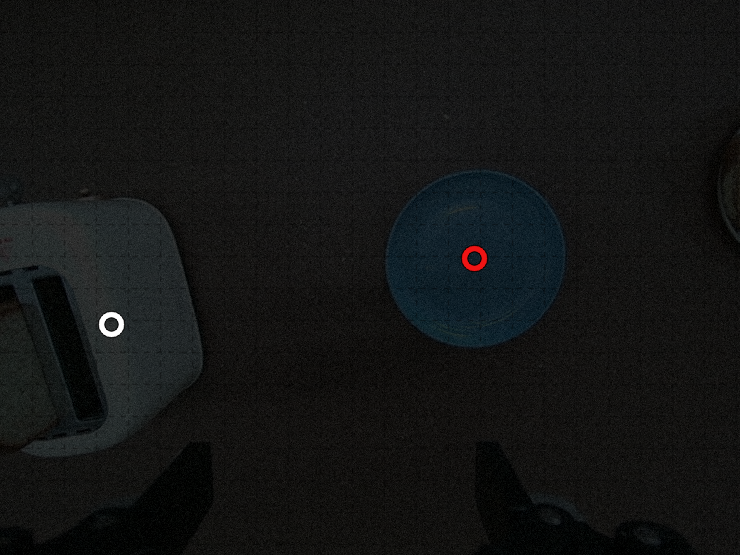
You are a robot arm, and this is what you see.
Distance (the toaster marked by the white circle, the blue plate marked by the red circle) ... 368 millimetres
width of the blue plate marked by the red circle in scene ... 199 millimetres
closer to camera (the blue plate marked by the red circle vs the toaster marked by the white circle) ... the toaster
